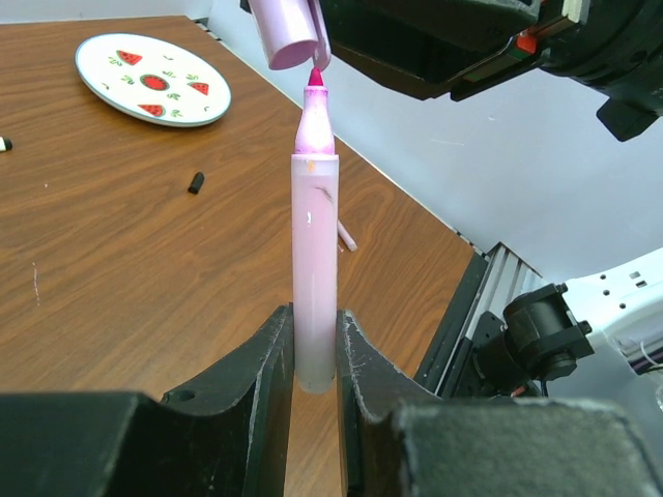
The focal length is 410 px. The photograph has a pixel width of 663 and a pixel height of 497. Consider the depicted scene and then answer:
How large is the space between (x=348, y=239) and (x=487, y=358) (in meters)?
0.235

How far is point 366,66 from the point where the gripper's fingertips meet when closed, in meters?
0.097

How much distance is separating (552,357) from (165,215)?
0.447m

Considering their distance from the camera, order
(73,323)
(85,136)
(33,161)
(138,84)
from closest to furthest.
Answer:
(73,323) < (33,161) < (85,136) < (138,84)

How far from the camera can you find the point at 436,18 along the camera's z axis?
11.7 cm

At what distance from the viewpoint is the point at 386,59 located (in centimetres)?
14.9

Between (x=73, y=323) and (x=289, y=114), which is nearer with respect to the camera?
(x=73, y=323)

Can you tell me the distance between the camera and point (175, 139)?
541mm

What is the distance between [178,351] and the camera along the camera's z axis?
1.211ft

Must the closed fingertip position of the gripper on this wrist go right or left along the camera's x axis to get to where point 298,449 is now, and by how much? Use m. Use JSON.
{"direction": "left", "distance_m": 0.027}

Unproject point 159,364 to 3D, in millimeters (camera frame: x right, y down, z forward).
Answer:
(-158, 100, 355)

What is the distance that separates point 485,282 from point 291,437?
427mm

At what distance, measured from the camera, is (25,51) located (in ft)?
1.697

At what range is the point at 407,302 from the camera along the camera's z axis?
21.54 inches

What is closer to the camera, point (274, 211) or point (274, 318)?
point (274, 318)

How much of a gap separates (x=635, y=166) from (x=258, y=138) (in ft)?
1.853

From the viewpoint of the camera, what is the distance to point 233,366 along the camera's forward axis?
91 millimetres

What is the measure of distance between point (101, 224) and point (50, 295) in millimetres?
93

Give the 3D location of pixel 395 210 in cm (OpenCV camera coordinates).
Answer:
(9.5, -6.8, 67.1)

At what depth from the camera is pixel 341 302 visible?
0.494m

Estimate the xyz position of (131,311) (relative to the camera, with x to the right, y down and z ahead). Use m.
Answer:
(-0.193, 0.055, 0.373)

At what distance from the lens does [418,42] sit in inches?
6.00

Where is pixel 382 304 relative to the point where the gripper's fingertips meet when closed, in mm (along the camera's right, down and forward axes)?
(66, 44, 375)

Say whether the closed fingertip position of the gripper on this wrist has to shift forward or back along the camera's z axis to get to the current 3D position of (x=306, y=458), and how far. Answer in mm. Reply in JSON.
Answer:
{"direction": "forward", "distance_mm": 213}

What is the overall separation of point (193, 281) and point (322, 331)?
0.326m

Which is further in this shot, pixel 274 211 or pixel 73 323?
pixel 274 211

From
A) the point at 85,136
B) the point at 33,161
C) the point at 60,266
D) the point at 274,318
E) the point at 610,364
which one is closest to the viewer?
the point at 274,318
